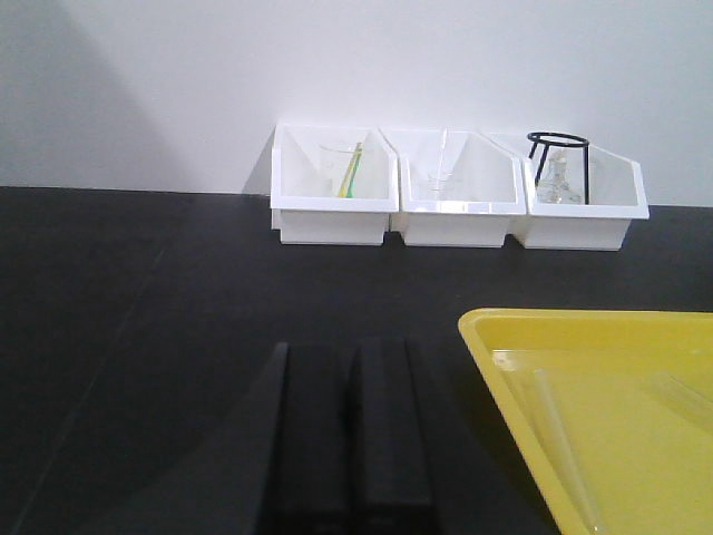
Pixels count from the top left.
- In this picture, how far from the camera is the tray located at (x=490, y=333)? Tell me briefly.
- About 46.7 centimeters from the camera.
- Could you estimate how far the point at (x=586, y=424) is from the camera? Tell me briefly.
- It's roughly 39.5 centimeters from the lens.
- camera to the point at (x=202, y=57) distance pls
Tell me briefly.
- Roughly 77.7 centimeters.
- If you measured from the camera, would the point at (x=563, y=474) or the point at (x=386, y=35) be closer? Tell me briefly.
- Going with the point at (x=563, y=474).
